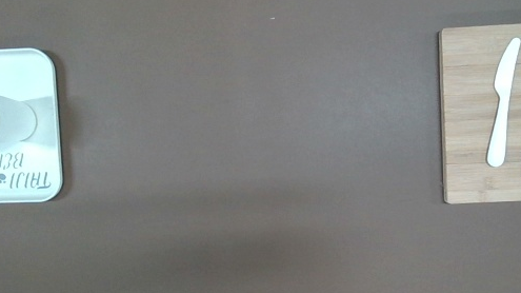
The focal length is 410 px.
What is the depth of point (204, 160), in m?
0.583
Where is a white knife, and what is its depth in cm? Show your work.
Position in the image: (505, 67)
Opposite edges: (493, 166), (509, 43)
Span in pixels = sqrt((509 - 493)**2 + (166 - 43)**2) = 124 px
Physical span ~ 16.6 cm
Depth = focal length * physical span / span in pixels = 410 * 16.6 / 124 = 54.9 cm
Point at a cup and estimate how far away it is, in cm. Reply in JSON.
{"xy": [3, 120], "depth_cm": 52.0}
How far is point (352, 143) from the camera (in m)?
0.572
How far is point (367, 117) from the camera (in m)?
0.569
